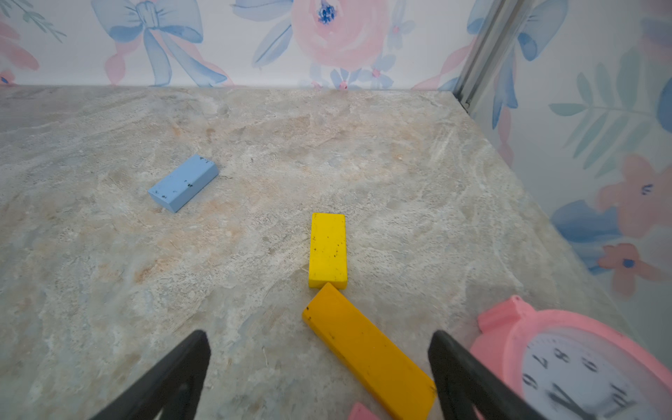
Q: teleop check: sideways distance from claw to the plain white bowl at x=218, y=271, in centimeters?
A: Not found
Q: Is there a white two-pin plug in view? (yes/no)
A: No
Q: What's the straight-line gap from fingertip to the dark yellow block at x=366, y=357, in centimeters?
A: 7.7 cm
